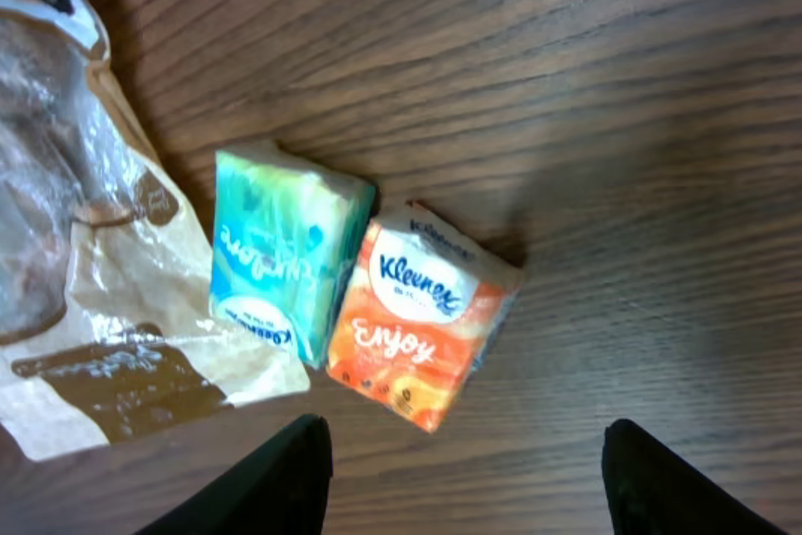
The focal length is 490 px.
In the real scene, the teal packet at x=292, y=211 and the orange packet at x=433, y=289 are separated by 56 mm, point to point.
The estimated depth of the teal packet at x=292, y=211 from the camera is 166 mm.
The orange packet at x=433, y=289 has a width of 52 mm.
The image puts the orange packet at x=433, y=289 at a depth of 159 mm.
